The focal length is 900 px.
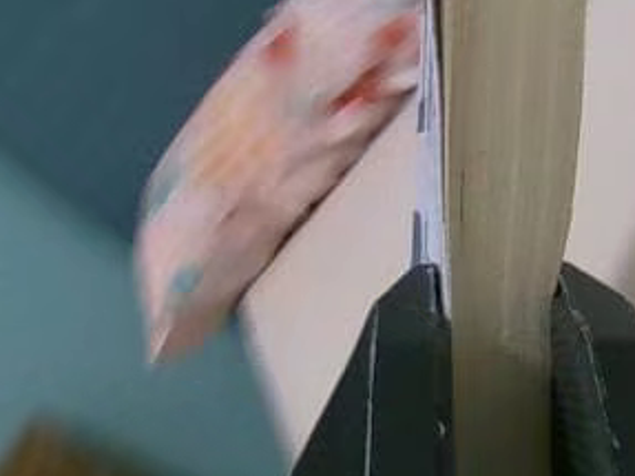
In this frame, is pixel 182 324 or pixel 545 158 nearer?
pixel 545 158

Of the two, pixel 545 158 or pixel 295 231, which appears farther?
pixel 295 231

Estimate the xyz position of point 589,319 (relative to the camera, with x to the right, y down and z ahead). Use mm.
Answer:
(26, 8, 83)

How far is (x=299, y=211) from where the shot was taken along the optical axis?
84.7 cm

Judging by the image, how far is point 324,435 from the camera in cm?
7.6

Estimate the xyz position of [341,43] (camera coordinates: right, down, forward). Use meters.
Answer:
(0.024, -0.185, 0.842)

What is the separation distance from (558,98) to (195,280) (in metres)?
0.793

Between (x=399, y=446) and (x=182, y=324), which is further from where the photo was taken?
(x=182, y=324)

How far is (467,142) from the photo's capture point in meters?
0.084

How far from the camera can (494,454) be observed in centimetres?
8.9

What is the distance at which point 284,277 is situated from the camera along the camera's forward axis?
2.642 feet

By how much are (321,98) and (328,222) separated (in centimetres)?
12.6

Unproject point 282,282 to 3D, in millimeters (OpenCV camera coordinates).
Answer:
(-29, 37, 796)

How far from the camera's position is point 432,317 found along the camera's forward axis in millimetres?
87

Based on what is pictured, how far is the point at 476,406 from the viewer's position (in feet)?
0.290

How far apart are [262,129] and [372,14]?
0.499 ft

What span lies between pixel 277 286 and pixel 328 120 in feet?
0.541

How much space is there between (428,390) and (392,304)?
1.4 centimetres

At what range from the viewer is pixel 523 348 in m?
0.088

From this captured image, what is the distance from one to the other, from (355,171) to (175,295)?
8.04 inches

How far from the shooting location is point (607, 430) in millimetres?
73
